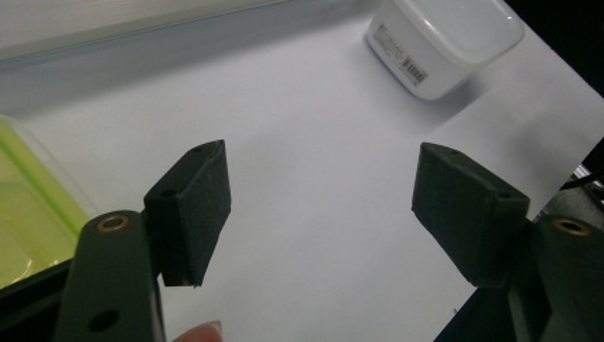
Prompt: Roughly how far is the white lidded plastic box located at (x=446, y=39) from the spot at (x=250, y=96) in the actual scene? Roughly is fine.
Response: ~167 mm

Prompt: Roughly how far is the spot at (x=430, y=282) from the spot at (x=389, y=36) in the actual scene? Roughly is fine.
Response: ~216 mm

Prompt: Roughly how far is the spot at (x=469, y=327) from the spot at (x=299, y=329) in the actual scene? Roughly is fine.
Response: ~129 mm

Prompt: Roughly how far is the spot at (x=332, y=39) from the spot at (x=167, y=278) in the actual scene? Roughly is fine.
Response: ~288 mm

